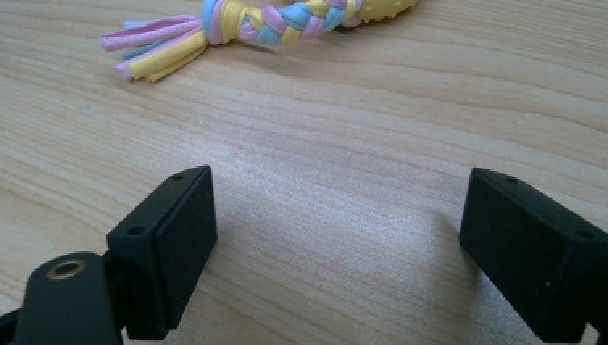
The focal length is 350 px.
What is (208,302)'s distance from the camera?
3.74 inches

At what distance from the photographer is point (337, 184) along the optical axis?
4.40 inches

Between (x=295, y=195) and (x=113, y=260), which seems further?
(x=295, y=195)

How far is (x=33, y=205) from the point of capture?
110 mm

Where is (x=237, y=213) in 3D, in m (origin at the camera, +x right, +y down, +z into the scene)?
(-0.020, 0.013, 0.108)

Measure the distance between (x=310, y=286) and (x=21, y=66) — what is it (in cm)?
14.1

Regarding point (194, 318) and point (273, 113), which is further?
point (273, 113)

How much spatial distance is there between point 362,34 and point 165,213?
0.369 feet

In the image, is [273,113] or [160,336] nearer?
[160,336]

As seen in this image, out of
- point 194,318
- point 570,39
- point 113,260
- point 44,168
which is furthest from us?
point 570,39

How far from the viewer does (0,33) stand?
0.488 ft

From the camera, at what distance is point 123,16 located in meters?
0.152

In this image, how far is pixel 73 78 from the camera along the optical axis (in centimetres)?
13.5

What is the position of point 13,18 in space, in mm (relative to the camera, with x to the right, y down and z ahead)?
(-125, -66, 153)

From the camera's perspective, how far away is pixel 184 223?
2.89 inches

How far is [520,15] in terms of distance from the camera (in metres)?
0.150

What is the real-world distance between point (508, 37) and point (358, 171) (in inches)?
3.60

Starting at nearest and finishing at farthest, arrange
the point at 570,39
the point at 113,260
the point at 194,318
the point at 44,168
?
the point at 113,260 → the point at 194,318 → the point at 44,168 → the point at 570,39

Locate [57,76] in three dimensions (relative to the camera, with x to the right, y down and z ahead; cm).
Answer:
(-9.5, -3.7, 13.6)

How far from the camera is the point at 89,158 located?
0.386 ft

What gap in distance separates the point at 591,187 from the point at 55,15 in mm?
218

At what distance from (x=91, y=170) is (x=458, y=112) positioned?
128 mm

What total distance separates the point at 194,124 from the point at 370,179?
0.209 ft
